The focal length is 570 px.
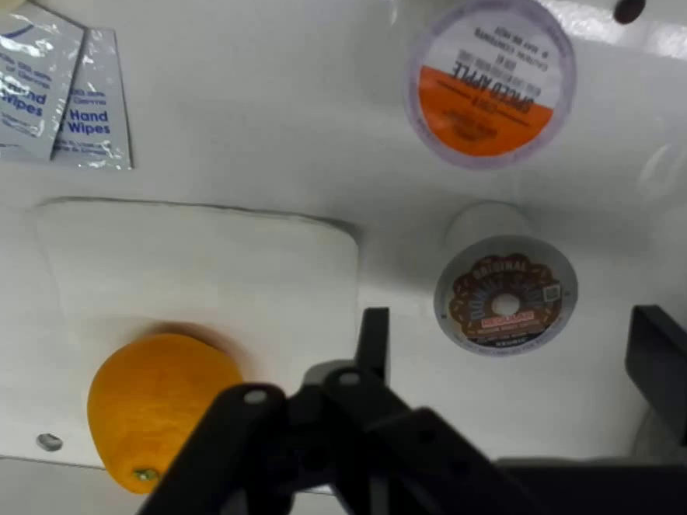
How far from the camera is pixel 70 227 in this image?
0.247 metres

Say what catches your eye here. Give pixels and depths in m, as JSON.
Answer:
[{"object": "brown-lidded container", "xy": [504, 291], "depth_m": 0.189}]

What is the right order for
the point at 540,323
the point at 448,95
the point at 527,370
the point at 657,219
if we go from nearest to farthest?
the point at 448,95, the point at 540,323, the point at 657,219, the point at 527,370

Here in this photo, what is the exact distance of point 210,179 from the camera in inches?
9.21

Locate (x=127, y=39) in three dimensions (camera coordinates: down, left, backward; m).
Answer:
(-0.076, 0.075, -0.211)

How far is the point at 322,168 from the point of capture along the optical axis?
8.91 inches

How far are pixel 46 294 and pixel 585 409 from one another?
258mm

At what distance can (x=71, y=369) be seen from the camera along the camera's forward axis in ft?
0.946

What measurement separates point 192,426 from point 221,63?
0.452ft

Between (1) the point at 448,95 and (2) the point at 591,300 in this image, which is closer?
(1) the point at 448,95

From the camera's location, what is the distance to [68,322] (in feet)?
0.894

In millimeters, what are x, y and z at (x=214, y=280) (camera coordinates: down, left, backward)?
(10, 55, -254)

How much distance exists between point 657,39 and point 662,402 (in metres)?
0.129

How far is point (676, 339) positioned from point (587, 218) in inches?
4.10

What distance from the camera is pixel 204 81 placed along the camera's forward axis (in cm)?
21.6

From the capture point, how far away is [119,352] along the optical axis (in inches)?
9.91

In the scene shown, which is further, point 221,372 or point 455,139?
point 221,372

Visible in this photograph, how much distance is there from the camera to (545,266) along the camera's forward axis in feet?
0.605
